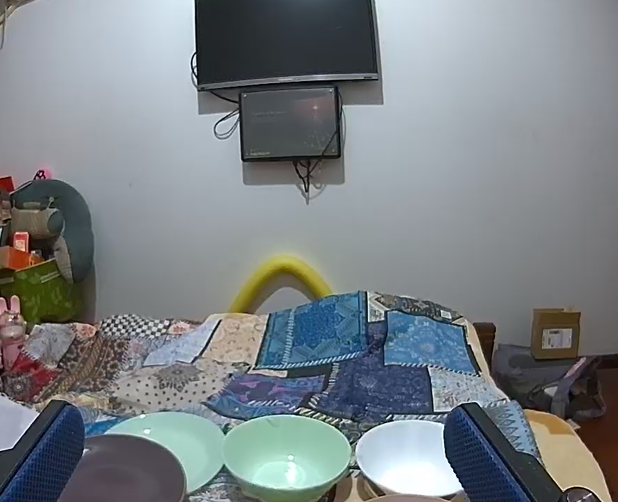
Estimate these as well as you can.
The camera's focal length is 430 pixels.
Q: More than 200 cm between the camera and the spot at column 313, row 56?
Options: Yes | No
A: No
